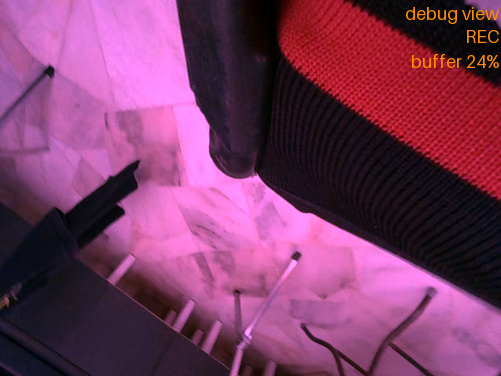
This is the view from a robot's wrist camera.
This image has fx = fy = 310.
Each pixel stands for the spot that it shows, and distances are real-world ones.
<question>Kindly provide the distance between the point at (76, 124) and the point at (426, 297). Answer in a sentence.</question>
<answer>The distance is about 51.3 inches.</answer>
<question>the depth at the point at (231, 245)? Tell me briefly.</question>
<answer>Roughly 47.6 inches.</answer>
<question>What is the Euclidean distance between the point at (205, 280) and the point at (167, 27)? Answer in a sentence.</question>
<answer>It's about 41.2 inches.</answer>
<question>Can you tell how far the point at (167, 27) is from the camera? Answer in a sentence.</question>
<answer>It's about 30.5 inches away.</answer>
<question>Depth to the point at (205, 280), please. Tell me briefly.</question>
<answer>Approximately 56.5 inches.</answer>
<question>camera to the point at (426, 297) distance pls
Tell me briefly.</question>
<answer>37.4 inches from the camera.</answer>
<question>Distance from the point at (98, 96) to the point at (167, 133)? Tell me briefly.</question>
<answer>About 10.1 inches.</answer>
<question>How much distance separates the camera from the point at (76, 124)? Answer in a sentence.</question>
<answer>The depth is 43.3 inches.</answer>
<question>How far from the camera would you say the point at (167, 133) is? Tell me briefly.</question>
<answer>38.2 inches or so.</answer>
